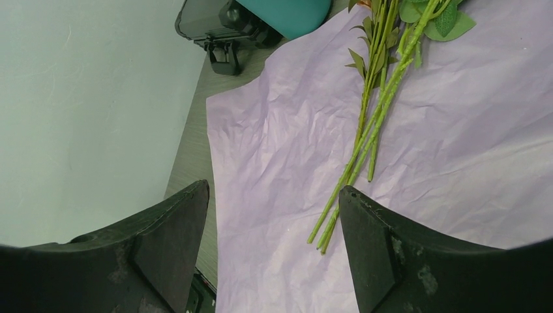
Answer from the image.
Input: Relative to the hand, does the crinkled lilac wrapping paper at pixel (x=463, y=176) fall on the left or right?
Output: The answer is right.
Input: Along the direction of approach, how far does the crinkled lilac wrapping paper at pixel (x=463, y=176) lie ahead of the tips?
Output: 5.2cm from the fingertips.
